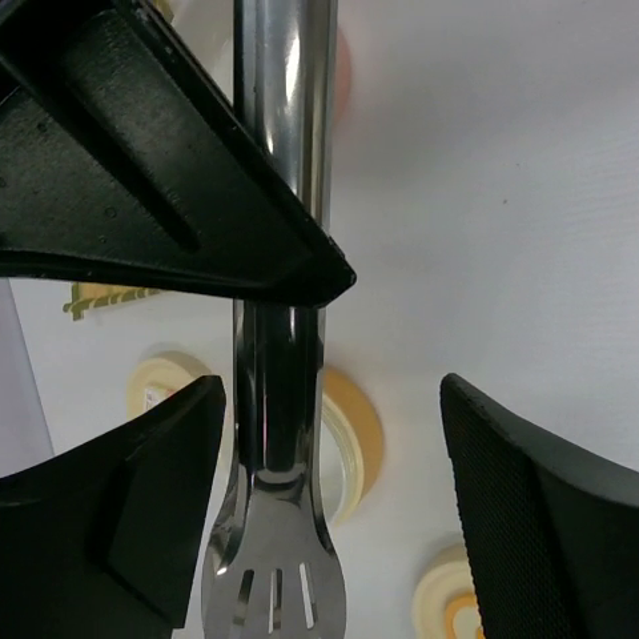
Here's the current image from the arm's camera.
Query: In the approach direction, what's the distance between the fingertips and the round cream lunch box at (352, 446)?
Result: 2.9 inches.
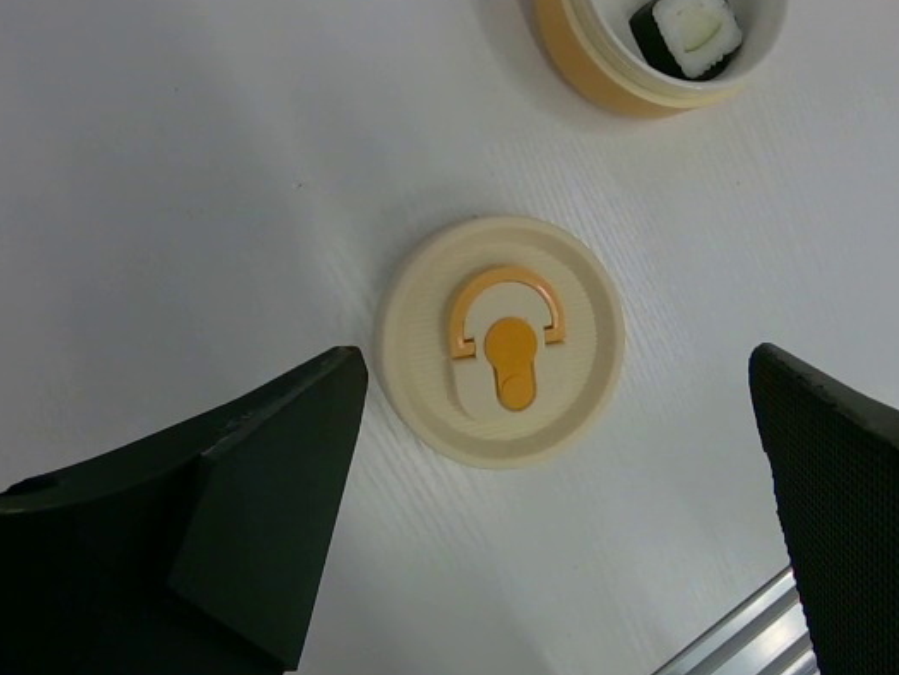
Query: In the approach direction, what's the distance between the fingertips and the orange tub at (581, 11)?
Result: 7.3 inches.
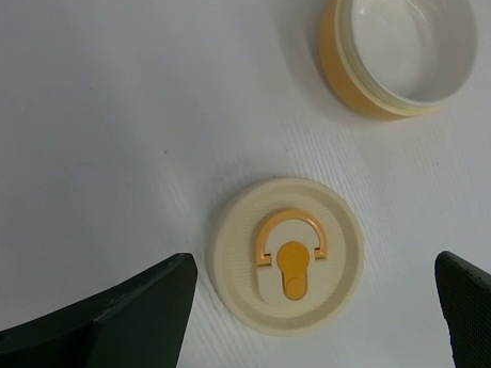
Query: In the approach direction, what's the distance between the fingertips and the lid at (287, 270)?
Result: 3.0 inches.
